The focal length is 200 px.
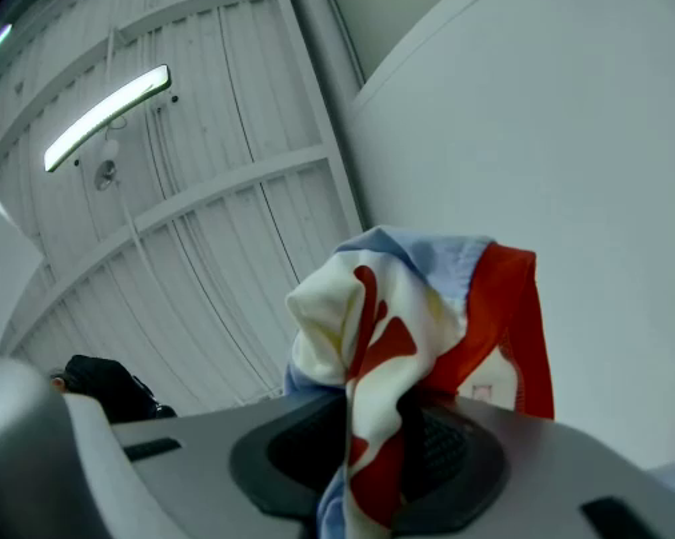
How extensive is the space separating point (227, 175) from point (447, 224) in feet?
3.978

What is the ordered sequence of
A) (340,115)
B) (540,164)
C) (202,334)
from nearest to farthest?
1. (540,164)
2. (340,115)
3. (202,334)

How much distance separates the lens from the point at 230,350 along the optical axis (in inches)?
56.89

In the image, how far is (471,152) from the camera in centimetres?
50.7

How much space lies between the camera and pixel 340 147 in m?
1.405

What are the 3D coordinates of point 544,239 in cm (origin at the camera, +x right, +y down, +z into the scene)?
(55.3, -9.7, 37.0)

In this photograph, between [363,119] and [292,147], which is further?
[292,147]

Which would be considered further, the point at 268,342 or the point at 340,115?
the point at 268,342

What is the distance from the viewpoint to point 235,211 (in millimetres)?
1302

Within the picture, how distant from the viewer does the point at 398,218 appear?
1065 millimetres

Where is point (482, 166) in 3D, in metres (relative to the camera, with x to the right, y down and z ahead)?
(0.434, -0.336, 0.490)

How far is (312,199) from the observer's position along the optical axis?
1.422 metres

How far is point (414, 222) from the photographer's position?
94.4cm

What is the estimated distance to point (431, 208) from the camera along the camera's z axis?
791 mm

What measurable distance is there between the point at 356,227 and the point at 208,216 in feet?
3.292

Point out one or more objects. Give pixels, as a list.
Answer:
- cloth (383,348)

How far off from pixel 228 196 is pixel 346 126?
89.9cm

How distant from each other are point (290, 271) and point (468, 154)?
4.227 feet
